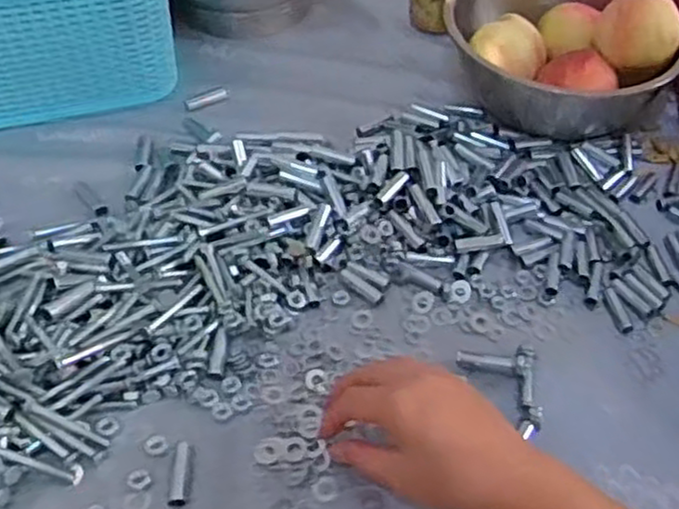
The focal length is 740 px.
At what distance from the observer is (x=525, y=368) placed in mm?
515

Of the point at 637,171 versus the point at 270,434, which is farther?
the point at 637,171

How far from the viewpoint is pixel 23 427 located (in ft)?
1.66

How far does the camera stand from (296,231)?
23.40 inches

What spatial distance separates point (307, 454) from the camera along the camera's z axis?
1.614ft

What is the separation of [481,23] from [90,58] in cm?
36.1

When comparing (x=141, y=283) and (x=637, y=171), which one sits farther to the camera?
(x=637, y=171)

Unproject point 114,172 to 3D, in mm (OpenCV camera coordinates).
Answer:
(-188, -71, 686)

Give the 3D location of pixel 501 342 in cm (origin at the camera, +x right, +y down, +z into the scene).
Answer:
(12.2, 6.6, 54.1)

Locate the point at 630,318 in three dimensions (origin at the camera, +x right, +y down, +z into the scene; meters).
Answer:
(0.228, 0.051, 0.549)

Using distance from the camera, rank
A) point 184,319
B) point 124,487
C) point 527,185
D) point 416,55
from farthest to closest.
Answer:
point 416,55 → point 527,185 → point 184,319 → point 124,487

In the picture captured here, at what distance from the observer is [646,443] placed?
482mm

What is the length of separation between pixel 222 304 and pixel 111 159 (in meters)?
0.21

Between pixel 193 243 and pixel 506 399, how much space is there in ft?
0.86

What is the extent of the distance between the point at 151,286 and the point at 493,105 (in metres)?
0.35

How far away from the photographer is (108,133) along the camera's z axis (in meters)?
0.72

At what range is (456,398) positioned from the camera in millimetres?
422

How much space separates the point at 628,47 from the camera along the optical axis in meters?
0.65

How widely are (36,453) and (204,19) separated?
1.588 ft

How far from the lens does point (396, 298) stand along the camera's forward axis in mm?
579

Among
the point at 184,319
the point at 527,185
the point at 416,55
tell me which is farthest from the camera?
the point at 416,55

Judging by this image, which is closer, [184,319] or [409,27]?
[184,319]

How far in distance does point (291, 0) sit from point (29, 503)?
58.0 cm
